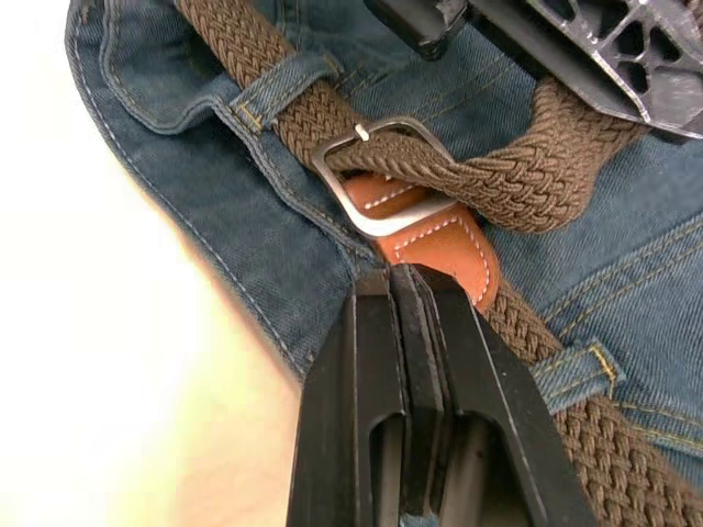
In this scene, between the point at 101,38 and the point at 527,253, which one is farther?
the point at 101,38

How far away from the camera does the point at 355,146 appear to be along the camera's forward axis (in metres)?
0.12

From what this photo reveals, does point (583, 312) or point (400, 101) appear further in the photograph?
point (400, 101)

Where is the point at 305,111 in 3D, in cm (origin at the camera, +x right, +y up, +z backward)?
(-1.4, 4.7, -13.5)

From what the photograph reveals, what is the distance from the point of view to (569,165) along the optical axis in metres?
0.10

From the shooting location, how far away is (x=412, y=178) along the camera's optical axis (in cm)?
10.8

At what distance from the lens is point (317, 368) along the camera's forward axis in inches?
2.65

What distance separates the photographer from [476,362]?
6.2cm

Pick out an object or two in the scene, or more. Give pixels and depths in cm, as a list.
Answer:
- buckle (387, 226): 11.2 cm

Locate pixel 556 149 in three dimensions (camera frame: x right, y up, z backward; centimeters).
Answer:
(4.7, 2.5, -9.9)

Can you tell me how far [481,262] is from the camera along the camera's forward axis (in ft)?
0.36

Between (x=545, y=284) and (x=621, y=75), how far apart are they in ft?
0.18

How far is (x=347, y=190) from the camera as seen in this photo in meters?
0.12

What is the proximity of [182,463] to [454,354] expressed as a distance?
10.7 cm

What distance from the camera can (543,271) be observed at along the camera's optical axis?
0.12 m

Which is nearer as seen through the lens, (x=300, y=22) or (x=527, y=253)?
(x=527, y=253)

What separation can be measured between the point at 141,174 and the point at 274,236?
5.7 cm

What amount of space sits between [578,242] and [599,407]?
0.05 metres
